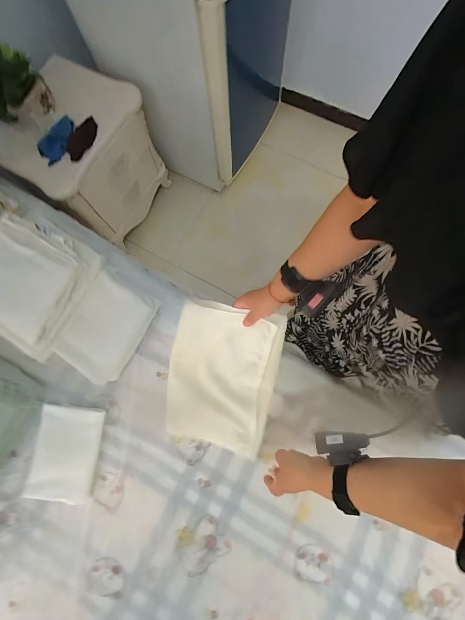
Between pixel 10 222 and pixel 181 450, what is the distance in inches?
27.47

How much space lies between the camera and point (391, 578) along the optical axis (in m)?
0.613

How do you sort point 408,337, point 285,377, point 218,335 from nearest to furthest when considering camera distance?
point 408,337, point 218,335, point 285,377

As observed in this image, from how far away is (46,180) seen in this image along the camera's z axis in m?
0.862

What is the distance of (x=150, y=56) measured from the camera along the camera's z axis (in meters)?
0.840

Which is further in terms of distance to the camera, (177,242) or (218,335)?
(177,242)

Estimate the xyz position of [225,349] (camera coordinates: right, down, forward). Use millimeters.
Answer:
(-16, 87, 618)

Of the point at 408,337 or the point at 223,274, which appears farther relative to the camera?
the point at 223,274

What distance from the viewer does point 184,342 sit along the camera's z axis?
2.120ft

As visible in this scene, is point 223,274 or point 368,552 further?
point 223,274

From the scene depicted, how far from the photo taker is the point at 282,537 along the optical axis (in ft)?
2.078

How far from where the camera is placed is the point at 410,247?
11.00 inches

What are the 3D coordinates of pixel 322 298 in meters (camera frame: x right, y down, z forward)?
(0.147, -0.018, 0.454)

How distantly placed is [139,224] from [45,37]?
0.663 m

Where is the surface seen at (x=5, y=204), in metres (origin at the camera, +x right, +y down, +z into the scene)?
(-0.612, -0.285, 0.753)

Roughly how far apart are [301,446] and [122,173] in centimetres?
104.8

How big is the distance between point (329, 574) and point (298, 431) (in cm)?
30.0

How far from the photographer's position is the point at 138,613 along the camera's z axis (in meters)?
0.615

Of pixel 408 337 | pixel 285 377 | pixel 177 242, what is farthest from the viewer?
pixel 177 242

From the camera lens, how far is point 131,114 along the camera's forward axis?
0.921m

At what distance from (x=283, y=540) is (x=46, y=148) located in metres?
1.246

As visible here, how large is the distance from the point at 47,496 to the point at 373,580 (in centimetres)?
75.5

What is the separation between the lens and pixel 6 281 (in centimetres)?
67.6
